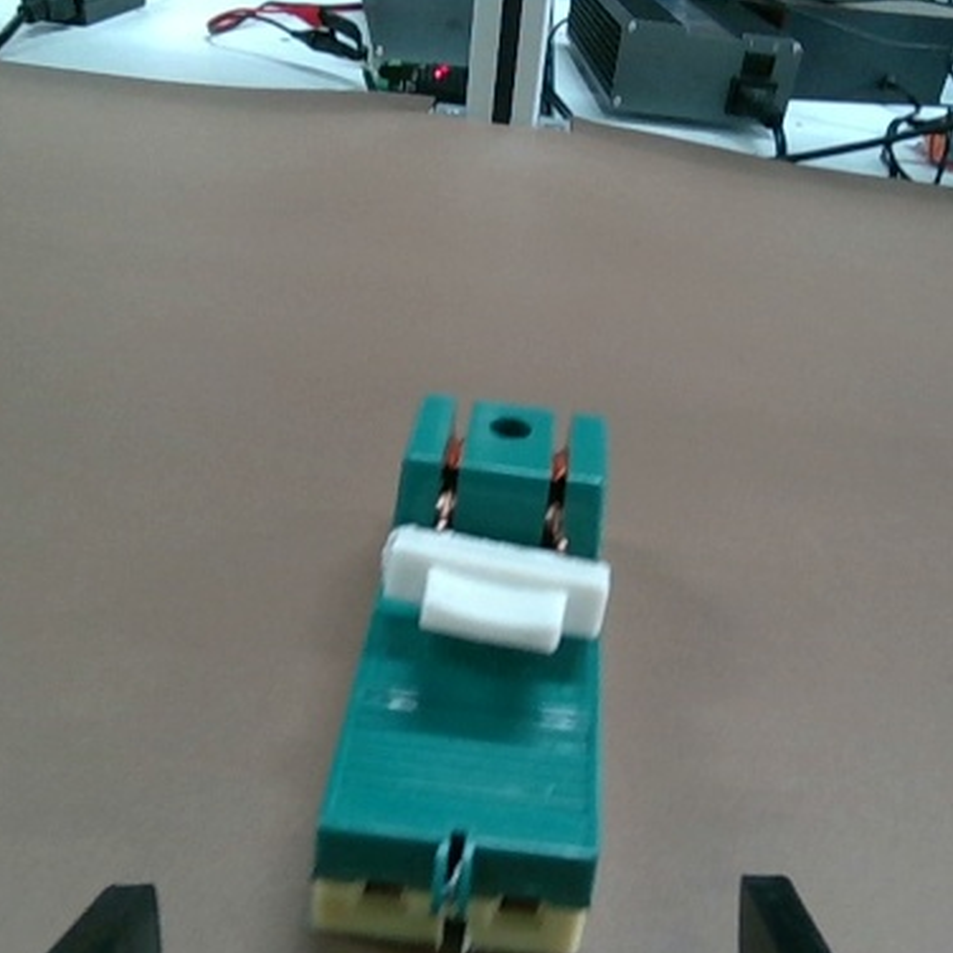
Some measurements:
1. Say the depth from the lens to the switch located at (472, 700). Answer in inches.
about 6.4 in
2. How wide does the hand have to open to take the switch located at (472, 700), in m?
about 0.042 m
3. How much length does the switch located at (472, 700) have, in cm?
about 10.6 cm
